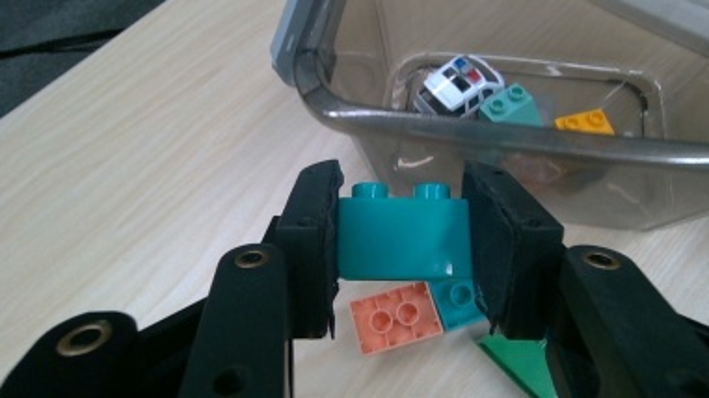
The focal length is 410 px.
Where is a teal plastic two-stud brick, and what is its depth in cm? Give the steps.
Pixel: (401, 235)
Edge pixels: (403, 198), (403, 279)
Apparent size = 279 - 198 = 81 px
Real size ≈ 2.0 cm
Depth = focal length × real size / apparent size = 410 × 2.0 / 81 = 10.1 cm
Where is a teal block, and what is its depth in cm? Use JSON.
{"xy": [512, 106], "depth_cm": 26.1}
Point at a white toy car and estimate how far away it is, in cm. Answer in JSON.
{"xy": [456, 86], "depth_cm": 26.9}
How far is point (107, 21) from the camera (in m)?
1.32
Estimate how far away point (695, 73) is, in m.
0.29
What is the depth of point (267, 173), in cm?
30.2
